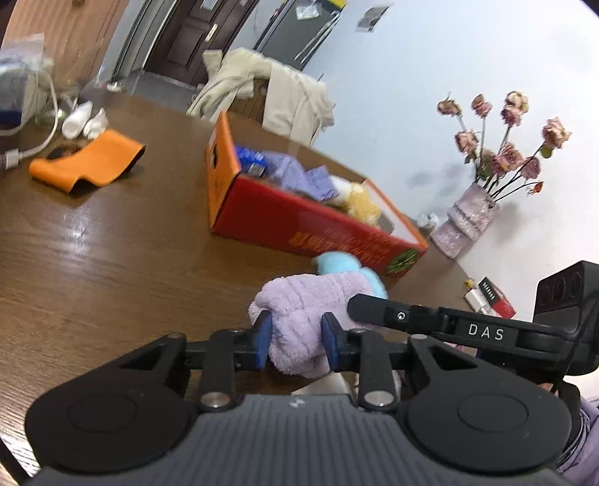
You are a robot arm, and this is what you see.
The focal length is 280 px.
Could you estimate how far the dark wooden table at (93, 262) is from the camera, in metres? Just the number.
0.169

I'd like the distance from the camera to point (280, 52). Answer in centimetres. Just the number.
236.9

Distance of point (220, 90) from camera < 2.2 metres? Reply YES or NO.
YES

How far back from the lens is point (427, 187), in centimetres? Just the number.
102.3

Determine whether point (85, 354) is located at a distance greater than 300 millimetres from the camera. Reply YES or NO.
NO

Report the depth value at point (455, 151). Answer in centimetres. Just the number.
92.8

